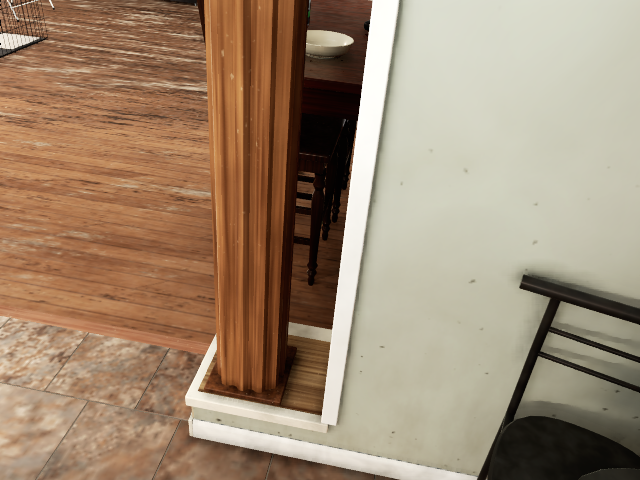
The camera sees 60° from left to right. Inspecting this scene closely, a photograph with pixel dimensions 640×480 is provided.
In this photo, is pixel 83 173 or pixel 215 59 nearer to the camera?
pixel 215 59

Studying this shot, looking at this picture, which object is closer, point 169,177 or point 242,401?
point 242,401

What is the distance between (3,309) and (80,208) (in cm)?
74.0

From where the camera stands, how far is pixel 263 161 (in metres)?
1.16

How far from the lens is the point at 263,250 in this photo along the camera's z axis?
1287 millimetres

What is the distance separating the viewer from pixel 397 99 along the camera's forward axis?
1.01m

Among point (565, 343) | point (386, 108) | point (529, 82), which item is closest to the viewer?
point (529, 82)

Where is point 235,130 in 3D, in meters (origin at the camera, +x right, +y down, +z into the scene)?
(-0.174, -0.225, 1.133)

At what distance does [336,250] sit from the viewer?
2528 mm

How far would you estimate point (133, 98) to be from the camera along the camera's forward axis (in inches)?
153.09

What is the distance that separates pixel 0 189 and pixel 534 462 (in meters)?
2.68

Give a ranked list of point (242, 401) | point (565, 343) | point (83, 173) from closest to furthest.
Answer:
point (565, 343) < point (242, 401) < point (83, 173)

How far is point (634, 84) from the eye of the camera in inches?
36.29

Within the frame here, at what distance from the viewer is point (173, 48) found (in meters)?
4.97

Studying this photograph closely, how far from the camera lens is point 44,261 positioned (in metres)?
2.29

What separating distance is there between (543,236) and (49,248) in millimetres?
2052

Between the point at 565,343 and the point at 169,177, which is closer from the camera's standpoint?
the point at 565,343

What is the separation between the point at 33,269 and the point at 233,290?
1.29 m

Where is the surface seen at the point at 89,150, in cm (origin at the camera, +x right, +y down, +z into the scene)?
(-132.6, -51.5, 316.8)

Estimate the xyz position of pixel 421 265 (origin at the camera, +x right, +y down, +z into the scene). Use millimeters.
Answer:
(220, 55, 1193)

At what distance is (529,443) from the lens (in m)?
1.18

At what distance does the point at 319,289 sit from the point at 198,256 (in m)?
0.56

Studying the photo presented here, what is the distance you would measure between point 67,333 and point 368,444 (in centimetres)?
114.5
